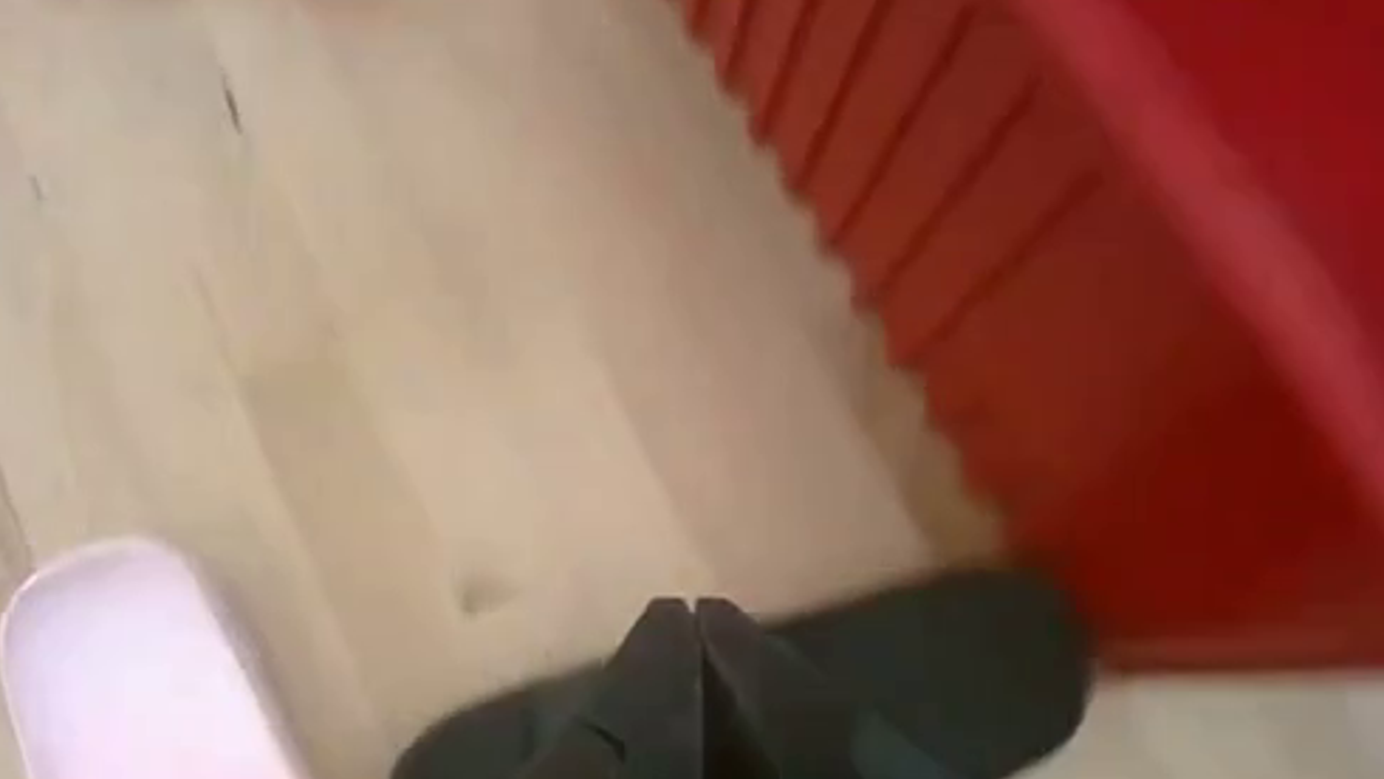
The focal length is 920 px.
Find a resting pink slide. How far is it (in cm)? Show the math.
Location: (156, 757)
Endpoints: (17, 732), (249, 679)
Apparent size = sqrt((249 - 17)**2 + (732 - 679)**2) = 238 px
True size ~ 7.9 cm
Depth = focal length * true size / apparent size = 920 * 7.9 / 238 = 30.5 cm
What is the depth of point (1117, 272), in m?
0.269
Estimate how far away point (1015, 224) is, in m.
0.302
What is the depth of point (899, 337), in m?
0.407
